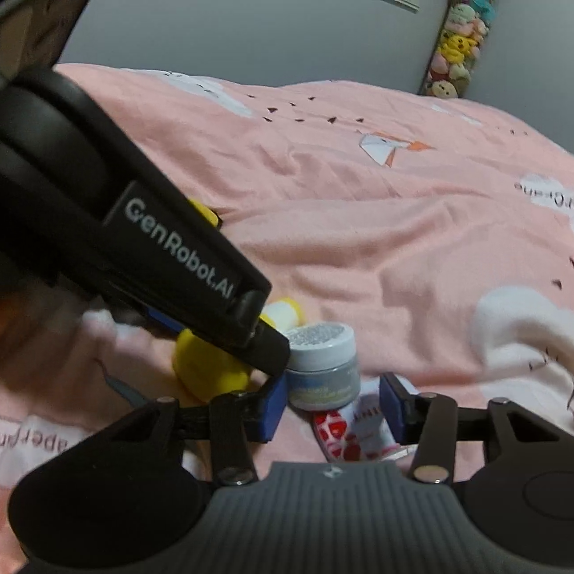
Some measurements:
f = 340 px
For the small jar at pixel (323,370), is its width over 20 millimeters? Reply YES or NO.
YES
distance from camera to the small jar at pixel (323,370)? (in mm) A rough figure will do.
Around 135 millimeters
